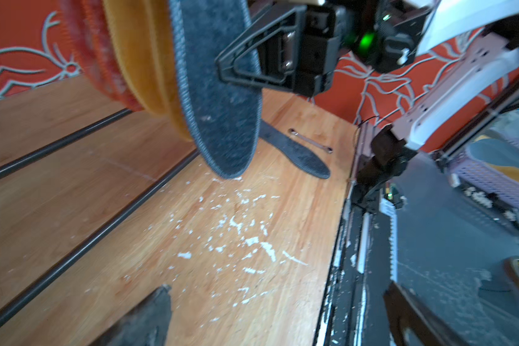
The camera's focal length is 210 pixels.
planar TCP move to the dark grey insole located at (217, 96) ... Left: 0.040 m; up: 0.069 m
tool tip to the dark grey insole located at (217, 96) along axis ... 0.103 m
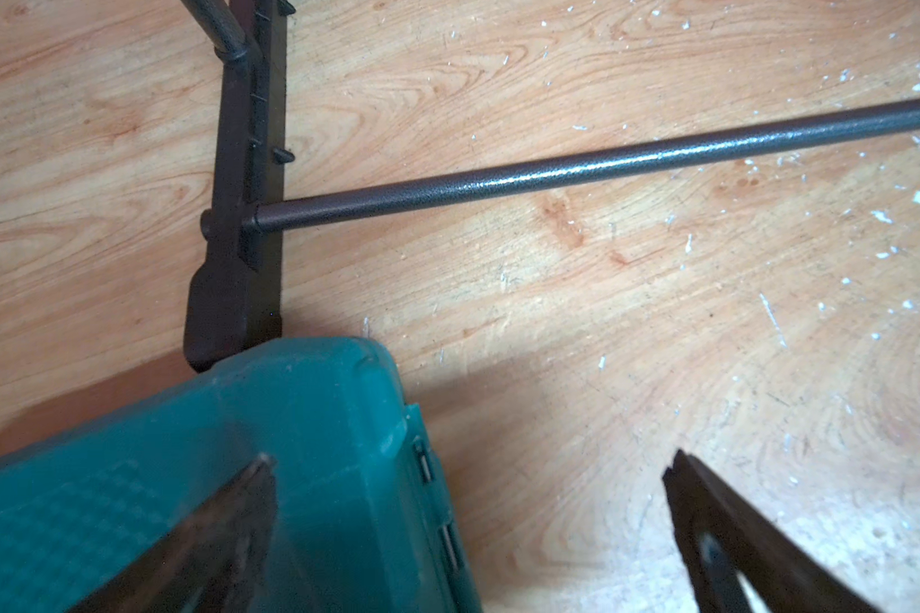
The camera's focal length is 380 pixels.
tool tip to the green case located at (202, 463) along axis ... 0.011 m
